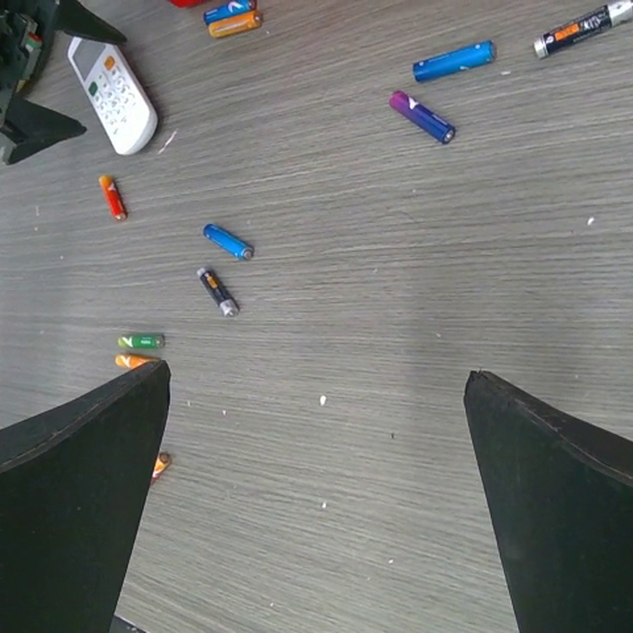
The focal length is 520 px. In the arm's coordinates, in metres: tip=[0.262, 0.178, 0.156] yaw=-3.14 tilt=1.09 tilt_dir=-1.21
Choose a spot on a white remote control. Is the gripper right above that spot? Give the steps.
White remote control: pixel (128, 118)
Going straight down, the gripper lands at: (471, 377)
Offset right in the picture ≈ -0.251 m
Offset up in the picture ≈ 0.194 m
Picture right, in the arm's axes = (cos(yaw), sin(yaw)) = (cos(-3.14), sin(-3.14)) = (-1.000, -0.002)
Picture up, in the arm's axes = (-sin(yaw), cos(yaw)) = (0.002, -1.000)
Move = offset right × picture right + offset up × picture up = -0.251 × (-1.000, -0.002) + 0.194 × (0.002, -1.000) = (0.251, -0.193) m
Target = tip + move = (0.262, 0.178) + (0.251, -0.193) = (0.513, -0.015) m
Length of the move = √(0.251² + (-0.193)²) = 0.317 m
Lined up (within 0.02 m)? 0.317 ≥ 0.02, so no
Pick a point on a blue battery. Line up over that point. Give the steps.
Blue battery: pixel (474, 56)
Going straight down, the gripper lands at: (471, 377)
Offset right in the picture ≈ 0.010 m
Offset up in the picture ≈ 0.164 m
Picture right, in the arm's axes = (cos(yaw), sin(yaw)) = (cos(-3.14), sin(-3.14)) = (-1.000, -0.002)
Picture up, in the arm's axes = (-sin(yaw), cos(yaw)) = (0.002, -1.000)
Move = offset right × picture right + offset up × picture up = 0.010 × (-1.000, -0.002) + 0.164 × (0.002, -1.000) = (-0.010, -0.164) m
Target = tip + move = (0.262, 0.178) + (-0.010, -0.164) = (0.252, 0.014) m
Length of the move = √((-0.010)² + (-0.164)²) = 0.164 m
Lined up before the move (within 0.02 m)? 0.164 ≥ 0.02, so no
